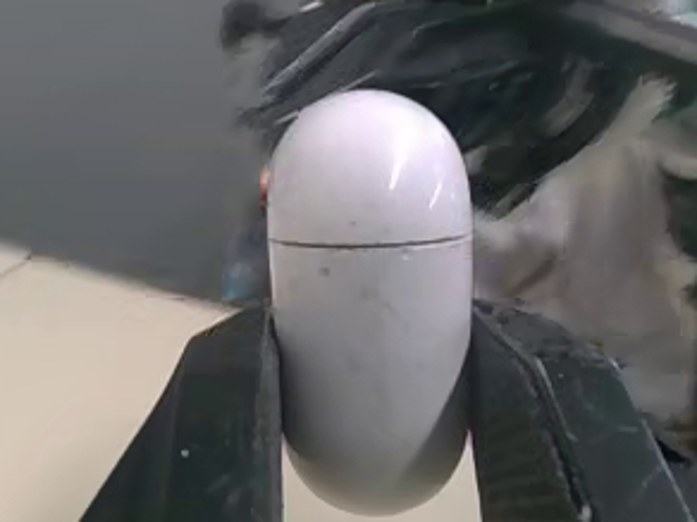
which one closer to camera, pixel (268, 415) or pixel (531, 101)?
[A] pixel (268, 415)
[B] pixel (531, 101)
A
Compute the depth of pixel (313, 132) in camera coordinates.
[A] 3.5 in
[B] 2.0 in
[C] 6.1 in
A
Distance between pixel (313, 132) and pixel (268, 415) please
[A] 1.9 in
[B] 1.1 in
B
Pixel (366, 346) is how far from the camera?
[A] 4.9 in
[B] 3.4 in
B
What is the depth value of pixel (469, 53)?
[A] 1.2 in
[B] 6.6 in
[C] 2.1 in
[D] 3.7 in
B
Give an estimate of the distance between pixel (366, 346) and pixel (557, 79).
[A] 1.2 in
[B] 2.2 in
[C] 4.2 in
C
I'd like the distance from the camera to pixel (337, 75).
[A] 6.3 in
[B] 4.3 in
A
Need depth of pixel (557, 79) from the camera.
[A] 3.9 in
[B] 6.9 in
B
